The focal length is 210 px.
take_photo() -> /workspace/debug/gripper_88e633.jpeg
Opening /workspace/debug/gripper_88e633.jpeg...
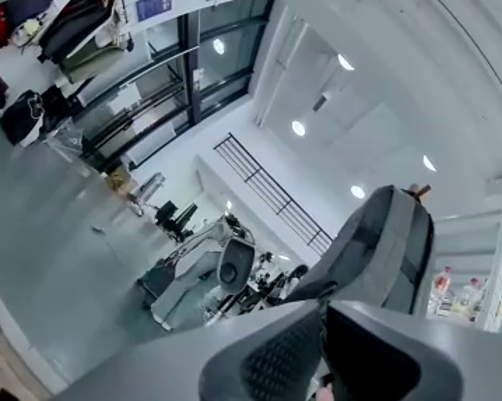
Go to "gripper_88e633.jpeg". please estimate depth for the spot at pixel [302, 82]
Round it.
5.0 m
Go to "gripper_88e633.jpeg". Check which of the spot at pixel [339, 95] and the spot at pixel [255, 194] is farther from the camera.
The spot at pixel [255, 194]
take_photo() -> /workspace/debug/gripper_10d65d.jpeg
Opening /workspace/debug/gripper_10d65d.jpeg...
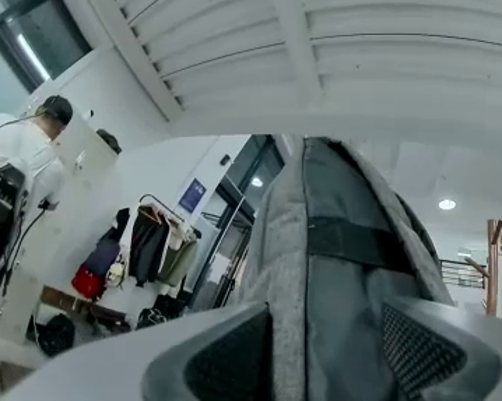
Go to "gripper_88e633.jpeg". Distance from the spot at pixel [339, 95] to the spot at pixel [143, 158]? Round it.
5.1 m
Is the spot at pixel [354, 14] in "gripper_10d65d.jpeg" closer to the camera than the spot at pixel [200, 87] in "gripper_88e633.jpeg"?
Yes
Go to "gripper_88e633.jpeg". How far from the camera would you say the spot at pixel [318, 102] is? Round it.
4.9 m
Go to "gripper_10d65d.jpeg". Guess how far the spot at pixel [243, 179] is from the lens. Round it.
4.7 m
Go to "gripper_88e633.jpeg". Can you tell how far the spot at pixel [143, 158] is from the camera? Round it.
5.5 m
